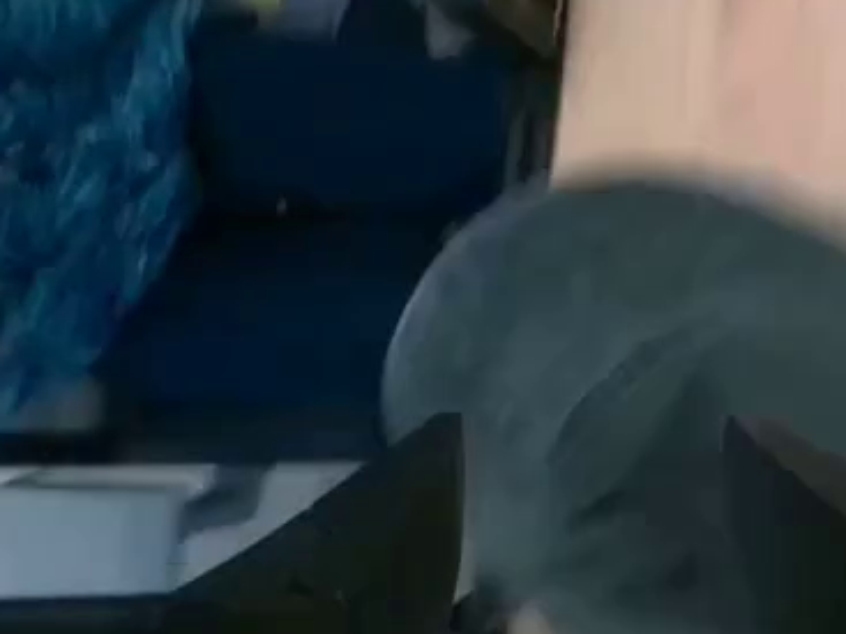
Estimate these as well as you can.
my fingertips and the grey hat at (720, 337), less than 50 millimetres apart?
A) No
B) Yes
A)
